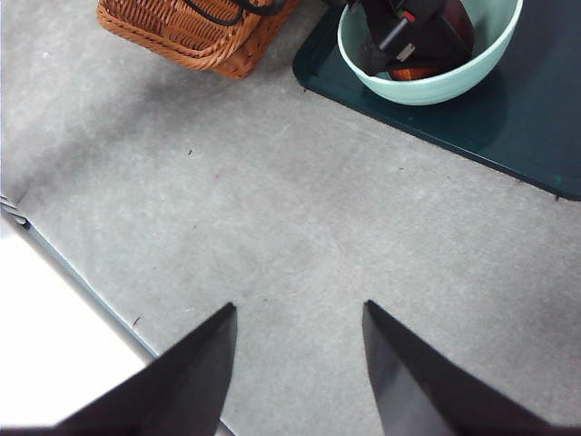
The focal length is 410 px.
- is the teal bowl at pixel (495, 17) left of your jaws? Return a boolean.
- false
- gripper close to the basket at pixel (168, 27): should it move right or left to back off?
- right
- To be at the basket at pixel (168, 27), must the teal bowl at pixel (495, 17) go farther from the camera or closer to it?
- farther
